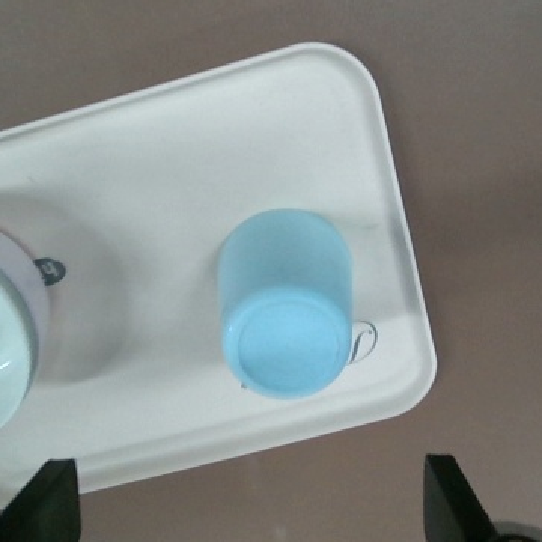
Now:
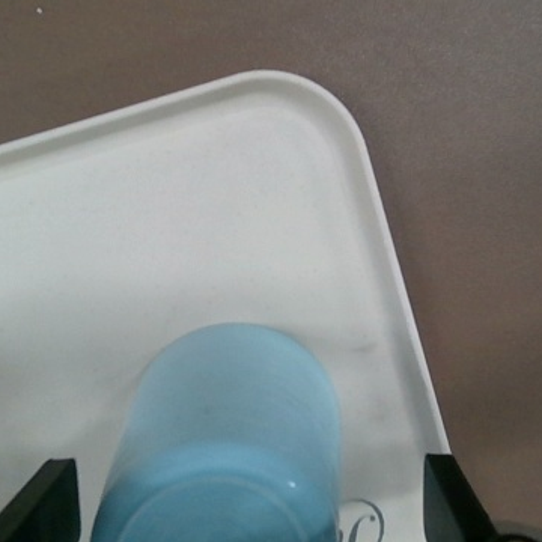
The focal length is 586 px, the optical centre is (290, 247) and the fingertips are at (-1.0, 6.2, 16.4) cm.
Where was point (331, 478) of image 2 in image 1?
[349, 305]
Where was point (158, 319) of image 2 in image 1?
[236, 205]
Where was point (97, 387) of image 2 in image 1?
[197, 248]
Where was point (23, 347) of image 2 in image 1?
[150, 222]
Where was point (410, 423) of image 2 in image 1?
[397, 275]
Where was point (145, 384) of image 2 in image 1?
[231, 247]
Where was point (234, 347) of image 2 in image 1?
[287, 224]
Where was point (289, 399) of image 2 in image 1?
[324, 260]
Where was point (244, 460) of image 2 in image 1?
[303, 294]
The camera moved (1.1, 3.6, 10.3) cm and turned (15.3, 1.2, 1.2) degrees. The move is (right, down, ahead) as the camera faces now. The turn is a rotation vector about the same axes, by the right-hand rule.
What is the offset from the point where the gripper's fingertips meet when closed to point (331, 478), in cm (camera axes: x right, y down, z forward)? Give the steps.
Same point in image 1: (349, 305)
Lens distortion: small, but the shift is too small to rely on once the turn is undone
Estimated depth ≈ 15.5 cm
Right of the camera = (x - centre x) × depth / focal length = (331 - 290) × 15.5 / 586 = 1.1 cm
Down from the camera = (y - centre y) × depth / focal length = (478 - 247) × 15.5 / 586 = 6.1 cm
Offset = (right, down, depth) - fingertips = (1.1, 6.1, 15.5) - (-1.0, 6.2, 16.4) = (2.1, -0.1, -0.9) cm
Between the fingers? maybe
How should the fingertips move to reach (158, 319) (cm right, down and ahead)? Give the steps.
Same point in image 1: (236, 205)
Lens distortion: small
Corrected for the turn = (236, 205) rotated by (-15.3, -1.2, -1.2) degrees = (223, 364)
Disparity in x = 223 - 158 = 65 px
Pixels from centre = 223 - 290 = -67 px
Depth = (focal length × move right - pixels from centre × move ahead) / disparity = (586 × 1.1 - (-67) × 10.3) / 65 = (644.6 - (-690.1)) / 65 = 1334.7 / 65 = 20.5 cm
Right of the camera = (x - centre x) × depth / focal length = (158 - 290) × 20.5 / 586 = -4.6 cm
Down from the camera = (y - centre y) × depth / focal length = (319 - 247) × 20.5 / 586 = 2.5 cm
Offset = (right, down, depth) - fingertips = (-4.6, 2.5, 20.5) - (-1.0, 6.2, 16.4) = (-3.6, -3.7, 4.1) cm
Between the fingers? no
